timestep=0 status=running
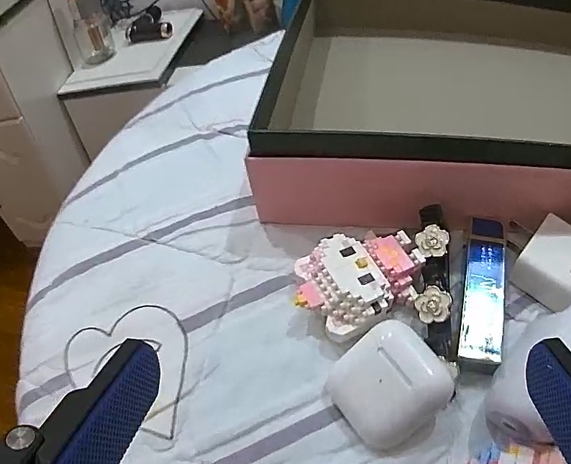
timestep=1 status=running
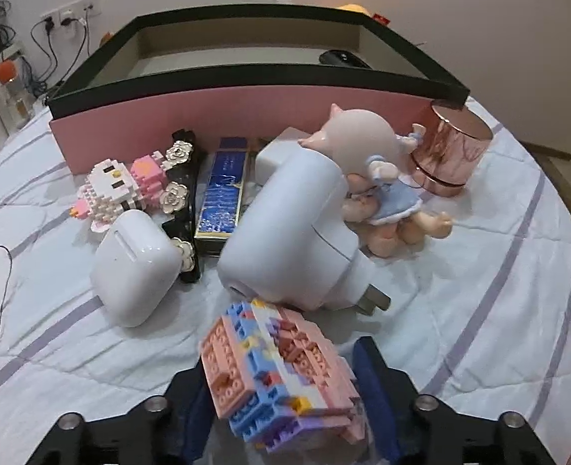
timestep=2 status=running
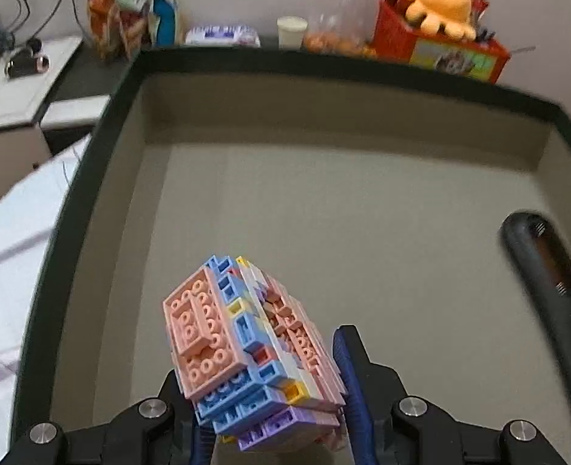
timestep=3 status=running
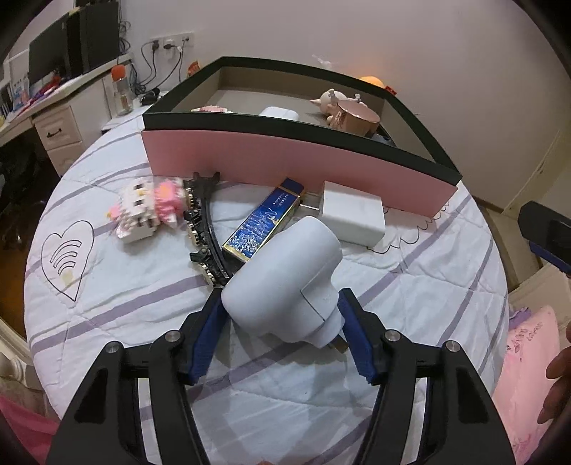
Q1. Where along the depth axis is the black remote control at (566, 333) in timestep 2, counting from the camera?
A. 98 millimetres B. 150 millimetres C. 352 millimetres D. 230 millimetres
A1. B. 150 millimetres

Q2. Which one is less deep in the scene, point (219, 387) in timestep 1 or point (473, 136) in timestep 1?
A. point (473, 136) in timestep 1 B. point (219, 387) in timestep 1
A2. B. point (219, 387) in timestep 1

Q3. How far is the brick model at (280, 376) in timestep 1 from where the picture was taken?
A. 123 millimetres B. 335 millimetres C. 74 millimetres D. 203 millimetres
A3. C. 74 millimetres

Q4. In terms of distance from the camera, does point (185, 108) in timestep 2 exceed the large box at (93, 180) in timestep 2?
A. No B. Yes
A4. B. Yes

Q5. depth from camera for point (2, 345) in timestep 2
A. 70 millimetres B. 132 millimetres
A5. B. 132 millimetres

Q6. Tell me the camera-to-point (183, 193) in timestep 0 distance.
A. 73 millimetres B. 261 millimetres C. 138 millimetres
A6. B. 261 millimetres

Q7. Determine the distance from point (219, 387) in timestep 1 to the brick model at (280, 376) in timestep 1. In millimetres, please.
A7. 19 millimetres.

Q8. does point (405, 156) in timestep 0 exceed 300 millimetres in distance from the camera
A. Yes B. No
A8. B. No

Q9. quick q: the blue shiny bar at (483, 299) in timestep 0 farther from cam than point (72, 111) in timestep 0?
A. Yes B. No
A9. B. No

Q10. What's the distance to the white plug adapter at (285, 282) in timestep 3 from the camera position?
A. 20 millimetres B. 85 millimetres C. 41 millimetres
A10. B. 85 millimetres

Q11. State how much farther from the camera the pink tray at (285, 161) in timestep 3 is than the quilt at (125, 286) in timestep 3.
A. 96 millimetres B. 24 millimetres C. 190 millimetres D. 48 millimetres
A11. D. 48 millimetres

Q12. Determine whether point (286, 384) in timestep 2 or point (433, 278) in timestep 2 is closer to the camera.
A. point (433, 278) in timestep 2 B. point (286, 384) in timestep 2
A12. B. point (286, 384) in timestep 2

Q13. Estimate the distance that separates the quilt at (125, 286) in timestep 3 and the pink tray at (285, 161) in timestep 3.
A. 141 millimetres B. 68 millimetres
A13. A. 141 millimetres

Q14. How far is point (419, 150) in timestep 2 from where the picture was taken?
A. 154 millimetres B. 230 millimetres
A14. B. 230 millimetres

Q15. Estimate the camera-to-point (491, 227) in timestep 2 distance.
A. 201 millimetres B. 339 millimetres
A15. A. 201 millimetres

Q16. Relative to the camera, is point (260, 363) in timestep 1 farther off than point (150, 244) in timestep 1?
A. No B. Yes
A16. A. No

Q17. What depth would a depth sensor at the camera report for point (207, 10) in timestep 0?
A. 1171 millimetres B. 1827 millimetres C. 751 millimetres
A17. A. 1171 millimetres

